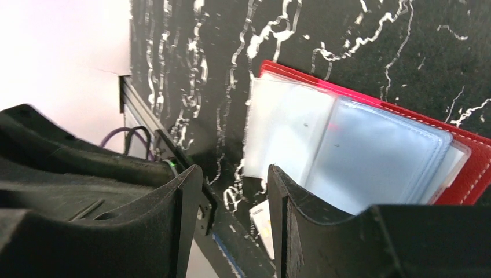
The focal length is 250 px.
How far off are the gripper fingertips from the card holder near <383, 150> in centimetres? 8.5 centimetres
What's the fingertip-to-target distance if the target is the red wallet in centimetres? 11.6 centimetres
